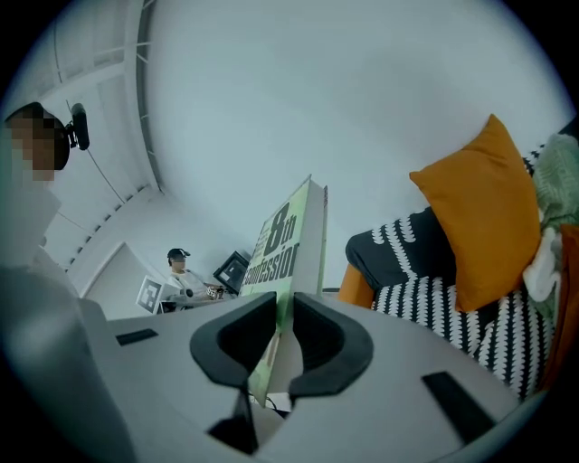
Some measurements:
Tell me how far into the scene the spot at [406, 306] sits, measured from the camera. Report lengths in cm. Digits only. 36.5
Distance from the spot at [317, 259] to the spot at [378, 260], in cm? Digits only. 59.0
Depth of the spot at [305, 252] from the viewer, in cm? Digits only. 11.9
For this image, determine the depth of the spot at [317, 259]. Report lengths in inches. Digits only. 4.8
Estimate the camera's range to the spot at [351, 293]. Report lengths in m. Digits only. 0.597
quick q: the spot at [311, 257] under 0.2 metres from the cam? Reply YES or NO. YES.
